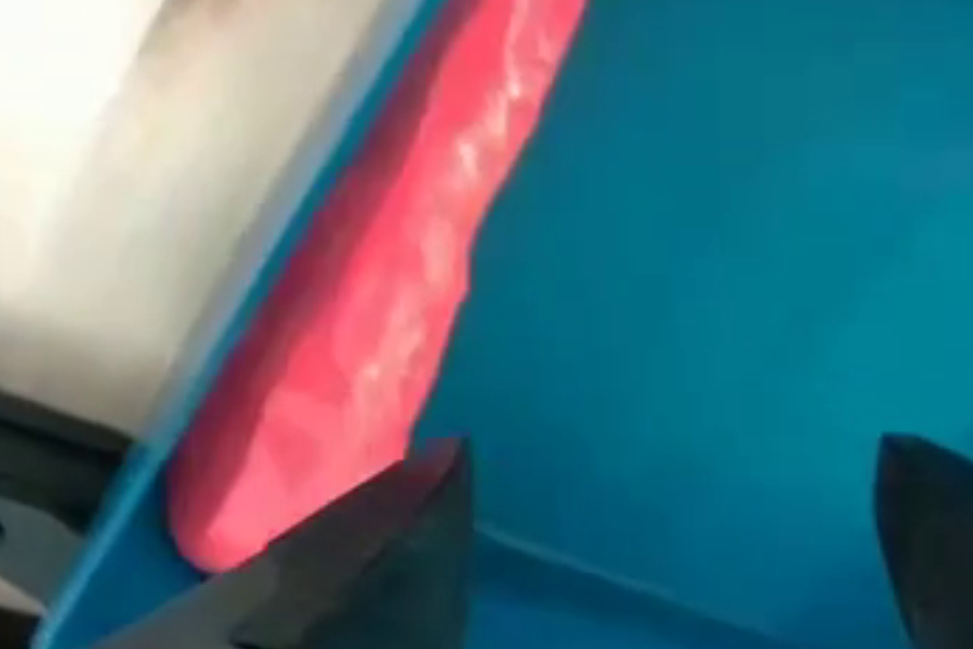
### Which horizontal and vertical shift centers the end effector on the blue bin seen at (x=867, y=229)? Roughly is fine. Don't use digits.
Right: five centimetres and up: one centimetre

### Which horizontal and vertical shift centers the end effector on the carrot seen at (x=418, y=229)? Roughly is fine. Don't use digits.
Left: four centimetres and up: two centimetres

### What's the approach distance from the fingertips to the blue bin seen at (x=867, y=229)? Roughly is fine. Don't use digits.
Ten centimetres

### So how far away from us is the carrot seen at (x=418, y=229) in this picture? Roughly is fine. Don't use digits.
Fourteen centimetres

